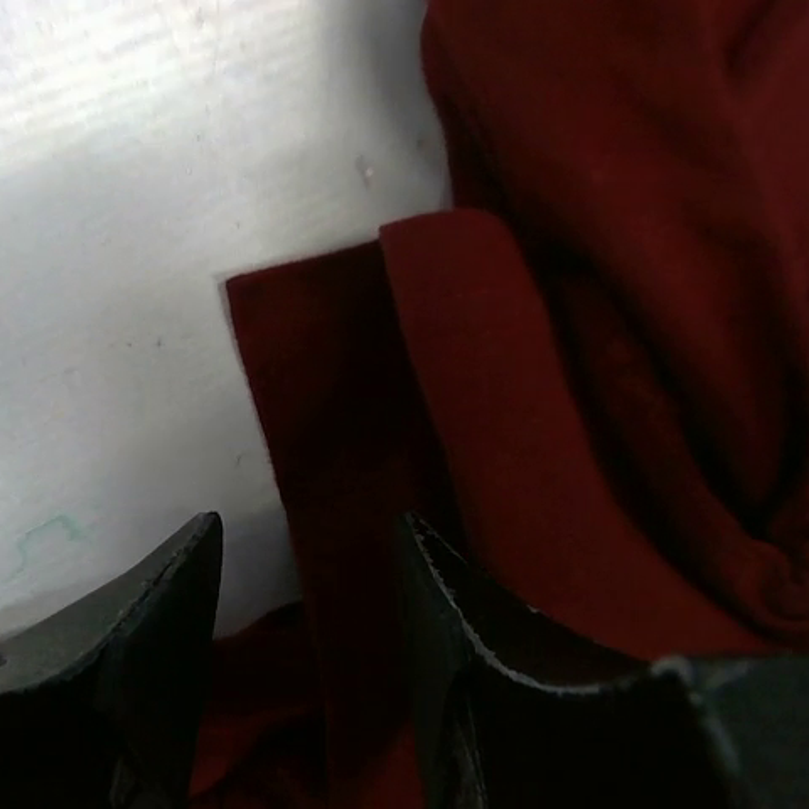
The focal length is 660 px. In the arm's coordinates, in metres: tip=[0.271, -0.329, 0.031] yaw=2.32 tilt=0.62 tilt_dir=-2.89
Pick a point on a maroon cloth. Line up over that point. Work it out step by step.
Maroon cloth: at (621, 346)
Going straight down, the gripper lands at: (295, 499)
Offset right in the image ≈ 0.069 m
Offset up in the image ≈ 0.038 m
Image right, in the arm's axes = (cos(yaw), sin(yaw)) = (cos(2.32), sin(2.32)) = (-0.681, 0.732)
Image up, in the arm's axes = (-sin(yaw), cos(yaw)) = (-0.732, -0.681)
Move = offset right × image right + offset up × image up = 0.069 × (-0.681, 0.732) + 0.038 × (-0.732, -0.681) = (-0.075, 0.025) m
New position = tip + move = (0.271, -0.329) + (-0.075, 0.025) = (0.196, -0.304) m
Length of the move = √((-0.075)² + 0.025²) = 0.079 m
Already lined up (within 0.02 m)? 0.079 ≥ 0.02, so no
